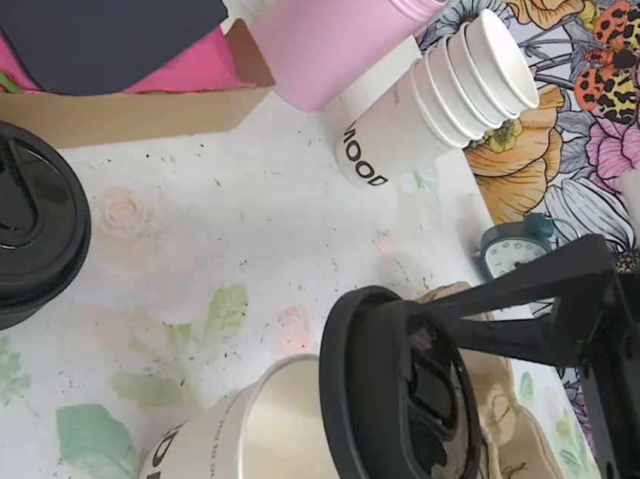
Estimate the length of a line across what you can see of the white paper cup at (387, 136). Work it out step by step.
Real size ~ 10.0 cm
Opposite edges: (339, 166), (427, 112)
Size in the image = sqrt((427 - 339)**2 + (166 - 112)**2) = 103 px
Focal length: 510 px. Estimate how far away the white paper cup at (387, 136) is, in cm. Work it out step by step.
Distance from the camera = focal length * real size / size in the image = 510 * 10.0 / 103 = 49.5 cm
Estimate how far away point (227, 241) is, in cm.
35.9
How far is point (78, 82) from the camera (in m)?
0.263
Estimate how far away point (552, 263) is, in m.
0.202
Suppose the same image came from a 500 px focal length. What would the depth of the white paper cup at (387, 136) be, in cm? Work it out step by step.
Distance from the camera = focal length * real size / size in the image = 500 * 10.0 / 103 = 48.5 cm
